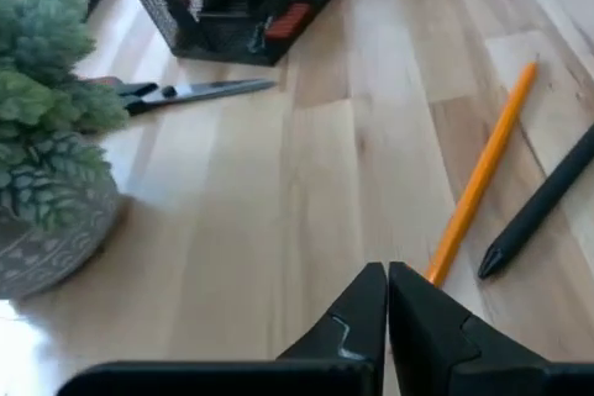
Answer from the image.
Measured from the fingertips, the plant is 15.3cm away.
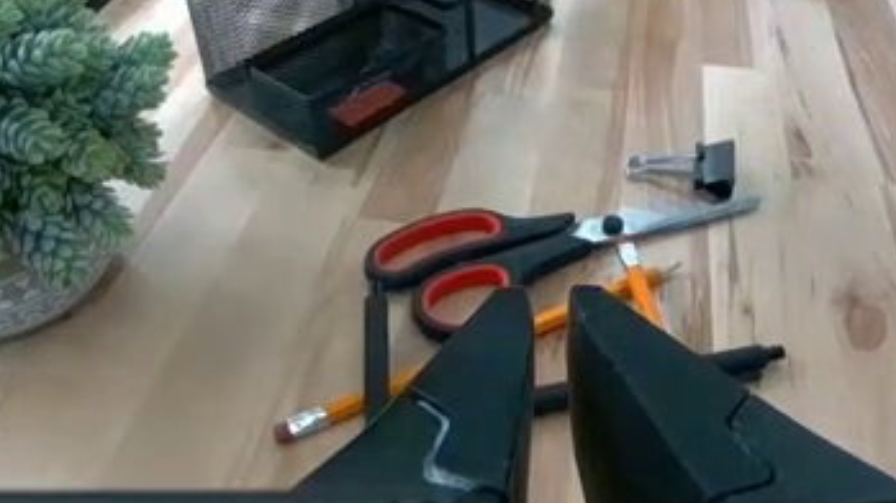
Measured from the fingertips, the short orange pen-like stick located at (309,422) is 22.8cm away.
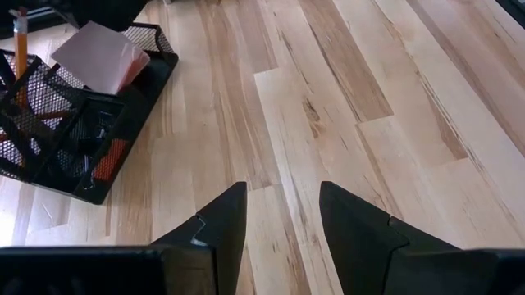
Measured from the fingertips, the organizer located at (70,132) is 28.9cm away.
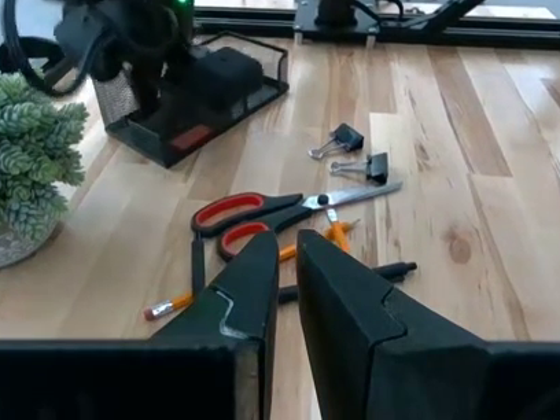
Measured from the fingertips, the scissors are 27.8cm away.
